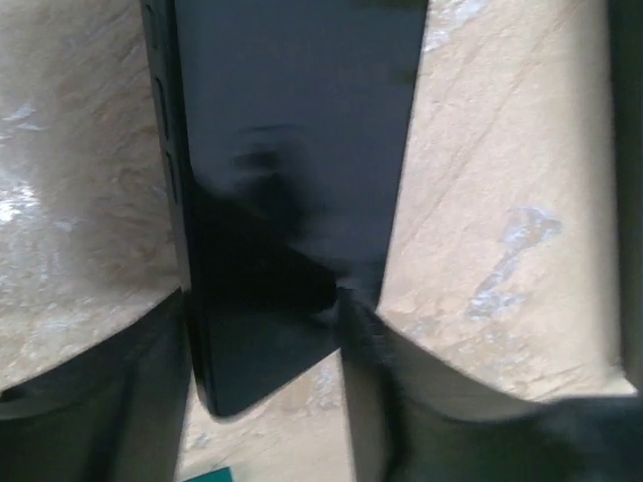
The forward distance from the fingertips along the gripper's axis to the phone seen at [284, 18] is 1.7 cm.
